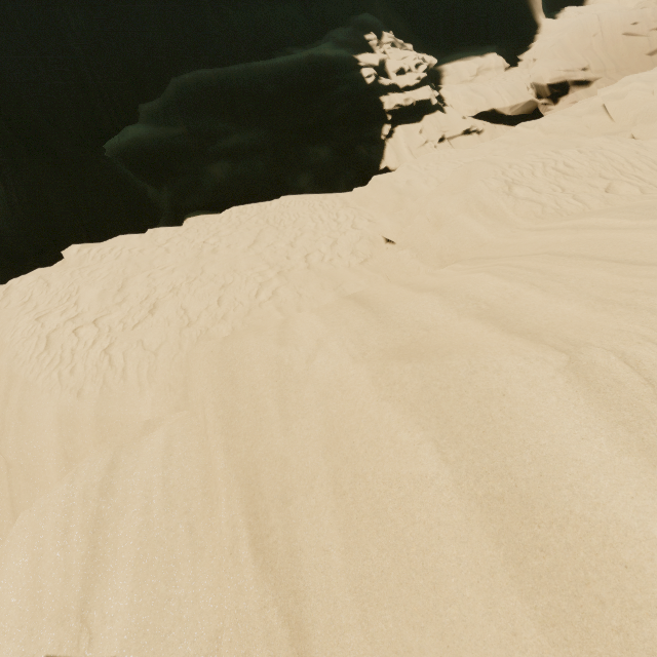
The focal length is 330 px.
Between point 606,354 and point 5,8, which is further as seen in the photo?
point 5,8

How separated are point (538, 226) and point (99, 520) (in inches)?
269

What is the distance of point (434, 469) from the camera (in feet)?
6.25

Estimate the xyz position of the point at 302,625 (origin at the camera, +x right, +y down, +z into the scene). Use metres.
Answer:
(-0.16, 1.84, 2.04)

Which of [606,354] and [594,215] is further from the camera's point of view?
[594,215]

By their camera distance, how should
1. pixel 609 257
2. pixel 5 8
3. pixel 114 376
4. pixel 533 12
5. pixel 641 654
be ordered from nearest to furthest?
pixel 641 654
pixel 609 257
pixel 114 376
pixel 5 8
pixel 533 12

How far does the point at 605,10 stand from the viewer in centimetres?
2173

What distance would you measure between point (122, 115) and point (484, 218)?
2096 centimetres

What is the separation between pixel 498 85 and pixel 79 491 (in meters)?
26.3

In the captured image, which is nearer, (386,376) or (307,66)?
(386,376)

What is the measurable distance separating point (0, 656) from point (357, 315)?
405cm

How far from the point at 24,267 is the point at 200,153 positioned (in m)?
11.1

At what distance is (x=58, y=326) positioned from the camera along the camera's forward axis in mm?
7082

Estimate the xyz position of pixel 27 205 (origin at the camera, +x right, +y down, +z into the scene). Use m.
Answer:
(-15.68, -6.38, 17.09)

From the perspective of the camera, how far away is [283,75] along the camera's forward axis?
1773 centimetres

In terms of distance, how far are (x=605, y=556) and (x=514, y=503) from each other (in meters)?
0.41

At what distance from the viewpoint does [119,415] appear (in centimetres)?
557

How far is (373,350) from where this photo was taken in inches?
112

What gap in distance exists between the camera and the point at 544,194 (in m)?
5.91

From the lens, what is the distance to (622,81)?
9.99 meters

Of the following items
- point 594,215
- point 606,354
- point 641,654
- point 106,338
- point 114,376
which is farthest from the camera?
point 106,338

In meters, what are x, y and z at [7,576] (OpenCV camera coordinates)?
(-2.80, 2.17, 2.87)

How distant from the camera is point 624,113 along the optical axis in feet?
30.0
